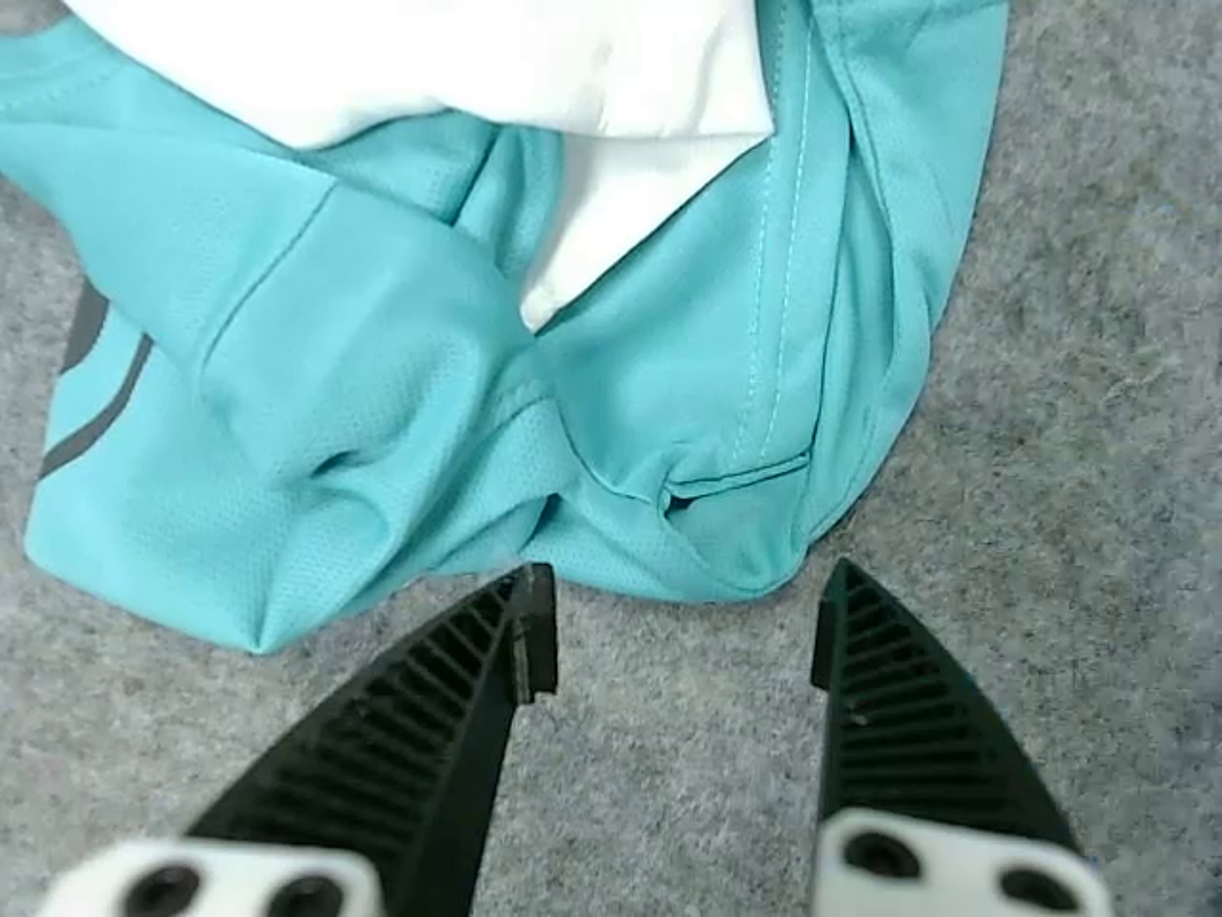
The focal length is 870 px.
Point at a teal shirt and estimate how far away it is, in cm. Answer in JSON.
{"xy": [480, 383], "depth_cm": 14.9}
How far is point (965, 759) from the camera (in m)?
0.088
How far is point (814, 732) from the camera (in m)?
0.199
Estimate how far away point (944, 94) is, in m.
0.179
